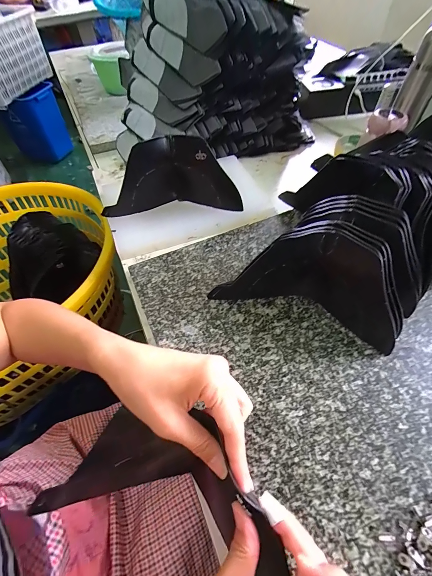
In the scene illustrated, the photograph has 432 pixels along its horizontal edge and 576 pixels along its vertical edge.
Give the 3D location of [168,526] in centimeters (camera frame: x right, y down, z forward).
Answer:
(-6.2, 31.0, 36.6)

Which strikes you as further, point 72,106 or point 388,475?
point 72,106

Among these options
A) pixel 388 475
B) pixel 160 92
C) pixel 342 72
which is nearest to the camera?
pixel 388 475

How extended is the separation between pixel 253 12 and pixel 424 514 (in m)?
0.79

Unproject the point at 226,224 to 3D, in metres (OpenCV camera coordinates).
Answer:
(0.019, -0.116, 0.515)

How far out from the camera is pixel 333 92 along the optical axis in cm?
80.7

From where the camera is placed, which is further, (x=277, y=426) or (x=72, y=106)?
(x=72, y=106)

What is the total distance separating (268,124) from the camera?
2.174 feet

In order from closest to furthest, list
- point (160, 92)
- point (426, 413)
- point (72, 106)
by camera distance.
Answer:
point (426, 413) → point (160, 92) → point (72, 106)

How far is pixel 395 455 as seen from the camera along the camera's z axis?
11.75 inches

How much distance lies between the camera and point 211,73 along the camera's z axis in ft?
1.82

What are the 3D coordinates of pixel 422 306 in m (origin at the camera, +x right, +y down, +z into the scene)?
(0.297, 0.027, 0.405)

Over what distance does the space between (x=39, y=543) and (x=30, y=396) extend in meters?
0.42

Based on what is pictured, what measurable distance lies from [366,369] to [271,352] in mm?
119

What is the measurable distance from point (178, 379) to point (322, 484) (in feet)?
0.67

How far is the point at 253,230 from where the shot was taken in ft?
1.66

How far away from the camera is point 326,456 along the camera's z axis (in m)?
0.30

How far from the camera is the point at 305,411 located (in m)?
0.33

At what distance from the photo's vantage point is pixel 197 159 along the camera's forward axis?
0.46 meters

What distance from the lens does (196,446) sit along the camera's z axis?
0.21m

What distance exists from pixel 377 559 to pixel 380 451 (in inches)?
3.53

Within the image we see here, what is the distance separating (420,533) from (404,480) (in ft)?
0.13

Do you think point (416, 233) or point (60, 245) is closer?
point (416, 233)
